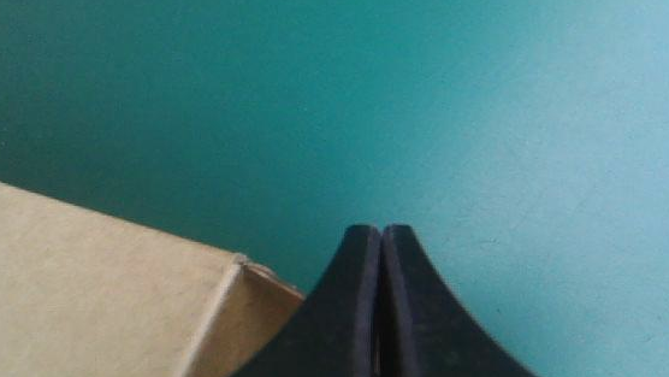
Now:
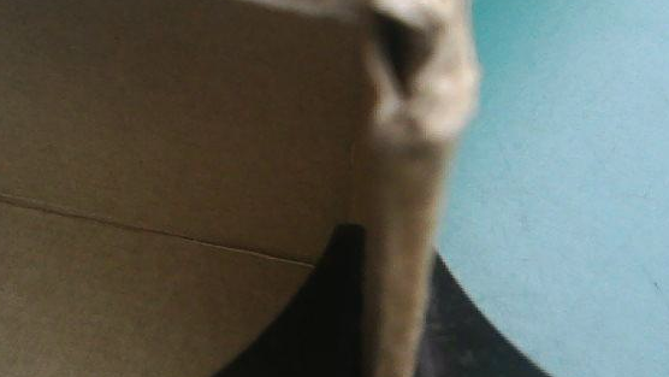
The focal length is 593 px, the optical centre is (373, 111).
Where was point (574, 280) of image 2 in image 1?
hidden
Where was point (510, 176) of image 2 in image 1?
hidden
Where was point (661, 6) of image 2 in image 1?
[513, 83]
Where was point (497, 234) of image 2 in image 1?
hidden
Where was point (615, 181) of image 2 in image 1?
[473, 238]
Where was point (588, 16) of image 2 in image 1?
[456, 100]
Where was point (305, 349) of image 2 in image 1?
on the gripper
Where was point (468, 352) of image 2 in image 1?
on the gripper
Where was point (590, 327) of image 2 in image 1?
hidden
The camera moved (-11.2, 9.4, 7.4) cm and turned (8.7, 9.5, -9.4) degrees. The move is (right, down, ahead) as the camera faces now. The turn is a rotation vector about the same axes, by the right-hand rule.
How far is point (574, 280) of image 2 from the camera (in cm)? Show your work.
In image 1: hidden, so can't triangulate
Estimated depth: about 22.6 cm
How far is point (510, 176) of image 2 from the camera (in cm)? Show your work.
In image 1: hidden, so can't triangulate
Estimated depth: about 24.4 cm
